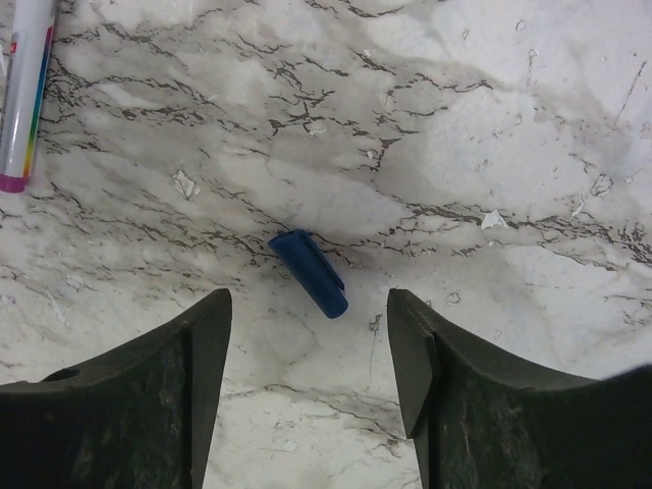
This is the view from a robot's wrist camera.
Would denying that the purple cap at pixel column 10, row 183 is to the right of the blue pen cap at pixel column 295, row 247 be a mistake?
no

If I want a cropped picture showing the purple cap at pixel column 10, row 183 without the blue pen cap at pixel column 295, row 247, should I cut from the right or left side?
right

